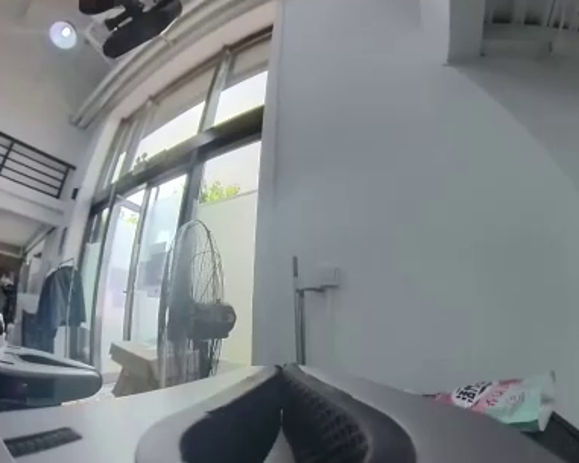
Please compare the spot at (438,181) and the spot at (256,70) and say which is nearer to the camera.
The spot at (438,181).

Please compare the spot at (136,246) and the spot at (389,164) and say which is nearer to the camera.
The spot at (389,164).

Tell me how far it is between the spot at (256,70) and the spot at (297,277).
Approximately 103 inches.

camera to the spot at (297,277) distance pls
Approximately 40 inches.

